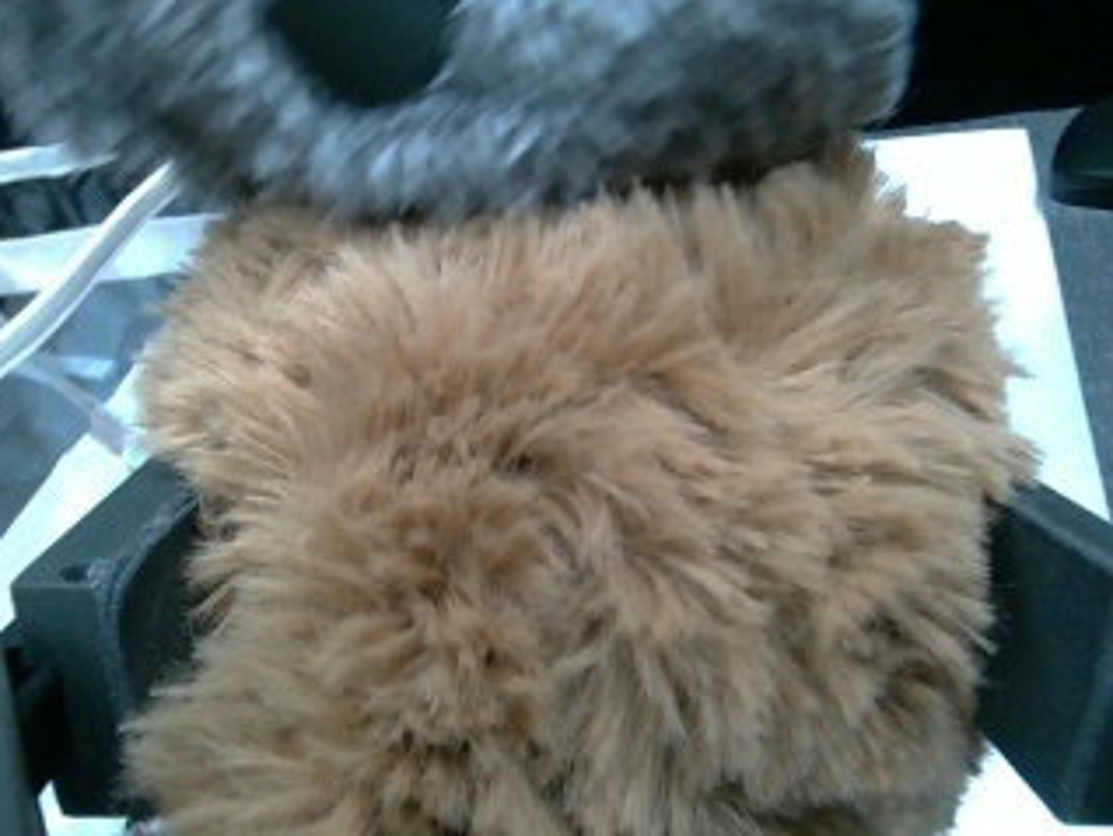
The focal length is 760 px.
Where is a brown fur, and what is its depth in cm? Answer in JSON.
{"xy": [596, 449], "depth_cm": 6.6}
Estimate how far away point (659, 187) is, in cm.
7.4
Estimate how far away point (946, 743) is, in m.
0.073
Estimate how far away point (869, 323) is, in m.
0.070
